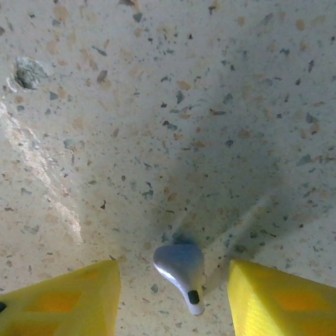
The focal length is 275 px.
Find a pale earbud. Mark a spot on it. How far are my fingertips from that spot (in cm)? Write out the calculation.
Where the fingertips would meet: pixel (173, 272), depth ≈ 9.3 cm
Pale earbud: pixel (179, 265), depth ≈ 8.4 cm
Ahead = object depth - fingertip depth = 8.4 - 9.3 = -0.9 cm
Right of the fingertips ≈ 0.2 cm
Down from the fingertips ≈ -0.6 cm
Straight-line distance = √(ahead² + right² + down²) = √((-0.9)² + 0.2² + (-0.6)²) = 1.1 cm
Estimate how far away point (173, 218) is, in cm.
8.9
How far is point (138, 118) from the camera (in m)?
0.077
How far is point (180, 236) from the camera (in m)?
0.091
